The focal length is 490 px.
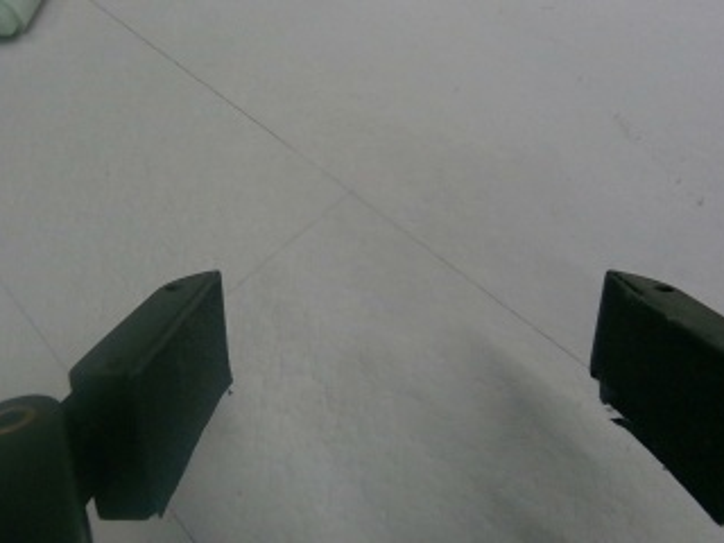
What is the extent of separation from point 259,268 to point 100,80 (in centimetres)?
10.9

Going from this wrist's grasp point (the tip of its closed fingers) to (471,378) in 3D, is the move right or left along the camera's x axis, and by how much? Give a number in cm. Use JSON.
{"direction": "right", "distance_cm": 1.9}

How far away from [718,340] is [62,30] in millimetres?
248

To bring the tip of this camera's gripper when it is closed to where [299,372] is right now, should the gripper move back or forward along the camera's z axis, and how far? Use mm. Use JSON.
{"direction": "forward", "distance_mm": 18}

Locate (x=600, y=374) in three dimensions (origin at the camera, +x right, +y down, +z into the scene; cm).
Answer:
(4.6, 2.0, 9.3)

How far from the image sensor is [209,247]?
0.150m

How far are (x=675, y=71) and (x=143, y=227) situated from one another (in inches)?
7.94

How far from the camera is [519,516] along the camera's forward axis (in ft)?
0.369

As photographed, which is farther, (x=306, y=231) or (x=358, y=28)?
(x=358, y=28)

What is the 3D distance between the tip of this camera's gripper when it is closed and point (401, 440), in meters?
0.036

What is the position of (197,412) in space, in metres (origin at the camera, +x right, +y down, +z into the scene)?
(-0.028, 0.024, 0.084)

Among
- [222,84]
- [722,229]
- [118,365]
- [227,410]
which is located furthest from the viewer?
[222,84]

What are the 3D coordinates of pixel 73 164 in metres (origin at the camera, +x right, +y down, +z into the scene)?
(-0.098, -0.037, 0.167)

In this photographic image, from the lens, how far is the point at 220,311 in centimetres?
9.4

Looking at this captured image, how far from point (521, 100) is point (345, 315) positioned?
0.350 feet

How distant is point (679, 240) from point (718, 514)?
4.07 inches

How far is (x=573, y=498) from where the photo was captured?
0.114 metres

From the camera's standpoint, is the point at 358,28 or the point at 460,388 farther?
the point at 358,28

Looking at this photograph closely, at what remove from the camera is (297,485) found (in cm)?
11.7

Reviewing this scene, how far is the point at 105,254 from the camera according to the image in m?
0.149

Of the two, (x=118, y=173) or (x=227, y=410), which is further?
(x=118, y=173)

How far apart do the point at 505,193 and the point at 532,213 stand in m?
0.011

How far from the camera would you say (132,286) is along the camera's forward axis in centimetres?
14.4

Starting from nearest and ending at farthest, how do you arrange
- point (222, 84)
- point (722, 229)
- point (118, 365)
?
point (118, 365) < point (722, 229) < point (222, 84)

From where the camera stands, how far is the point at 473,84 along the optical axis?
0.184 m

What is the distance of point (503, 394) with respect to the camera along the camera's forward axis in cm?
12.6

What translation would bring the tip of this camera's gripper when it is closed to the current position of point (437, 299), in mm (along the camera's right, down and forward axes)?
(12, 2, 28)
